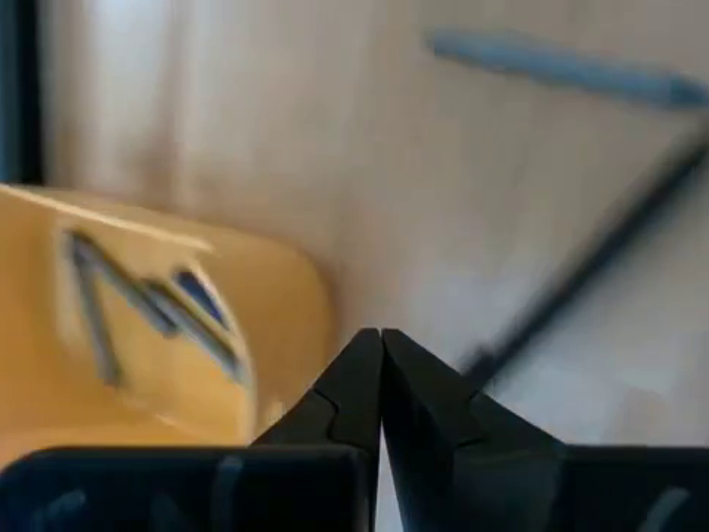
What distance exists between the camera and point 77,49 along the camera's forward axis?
9.61 inches

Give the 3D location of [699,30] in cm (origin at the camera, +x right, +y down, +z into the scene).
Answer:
(10.0, -6.8, 14.0)

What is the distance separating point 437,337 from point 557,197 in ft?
0.23

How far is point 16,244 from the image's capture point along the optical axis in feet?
0.87

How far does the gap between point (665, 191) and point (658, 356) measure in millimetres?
56

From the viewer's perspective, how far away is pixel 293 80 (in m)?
0.20

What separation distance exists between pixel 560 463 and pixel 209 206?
0.707 ft

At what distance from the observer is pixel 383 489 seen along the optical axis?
22.3cm

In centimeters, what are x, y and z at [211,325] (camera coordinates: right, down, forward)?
(-7.3, 3.1, 24.3)

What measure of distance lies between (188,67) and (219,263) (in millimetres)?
107

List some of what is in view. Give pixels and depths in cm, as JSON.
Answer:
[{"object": "grey stick", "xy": [576, 67], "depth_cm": 15.5}, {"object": "black pen", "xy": [593, 266], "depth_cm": 16.5}]

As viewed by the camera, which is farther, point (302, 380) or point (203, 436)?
point (203, 436)

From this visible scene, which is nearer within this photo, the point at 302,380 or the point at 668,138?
the point at 668,138

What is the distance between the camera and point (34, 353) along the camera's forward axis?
278mm

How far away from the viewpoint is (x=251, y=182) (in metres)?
0.22

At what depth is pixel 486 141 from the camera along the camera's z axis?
6.74 inches

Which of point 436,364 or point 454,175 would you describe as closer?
point 436,364

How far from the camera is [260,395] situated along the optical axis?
16.8cm
